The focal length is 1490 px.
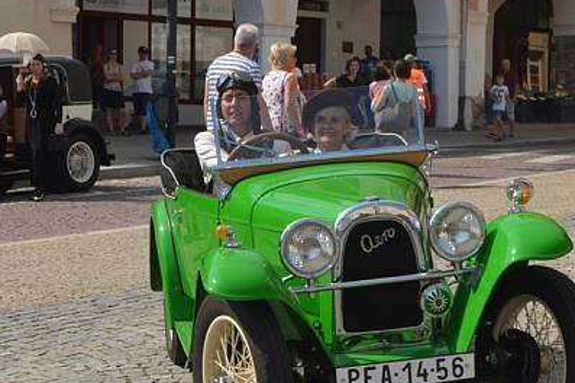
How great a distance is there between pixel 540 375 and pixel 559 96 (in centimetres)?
3051

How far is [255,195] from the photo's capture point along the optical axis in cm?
613

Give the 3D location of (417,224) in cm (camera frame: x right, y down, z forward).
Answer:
(51, 13, 577)

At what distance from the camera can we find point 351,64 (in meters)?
26.0

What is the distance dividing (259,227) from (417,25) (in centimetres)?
2620

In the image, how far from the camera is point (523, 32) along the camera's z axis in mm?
36383

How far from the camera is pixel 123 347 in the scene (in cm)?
784

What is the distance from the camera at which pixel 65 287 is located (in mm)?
9963

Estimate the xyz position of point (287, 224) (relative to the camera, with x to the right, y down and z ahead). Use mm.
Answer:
(0, 127, 5801)

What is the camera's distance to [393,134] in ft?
21.4

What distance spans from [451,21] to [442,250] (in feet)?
85.2

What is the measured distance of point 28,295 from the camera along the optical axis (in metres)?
9.66

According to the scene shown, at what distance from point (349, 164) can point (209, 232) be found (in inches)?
27.0

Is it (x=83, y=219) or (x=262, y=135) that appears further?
(x=83, y=219)

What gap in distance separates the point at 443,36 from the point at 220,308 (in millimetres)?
26244

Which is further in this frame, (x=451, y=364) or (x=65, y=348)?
(x=65, y=348)

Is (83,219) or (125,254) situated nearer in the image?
(125,254)

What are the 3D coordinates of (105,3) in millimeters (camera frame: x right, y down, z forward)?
(-3506, -3604, 28992)

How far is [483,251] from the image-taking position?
19.0 ft

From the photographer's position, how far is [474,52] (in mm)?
31817

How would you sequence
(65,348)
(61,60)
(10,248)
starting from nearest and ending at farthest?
(65,348) < (10,248) < (61,60)

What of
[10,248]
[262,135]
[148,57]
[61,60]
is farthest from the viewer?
[148,57]

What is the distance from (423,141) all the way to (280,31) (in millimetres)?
21870
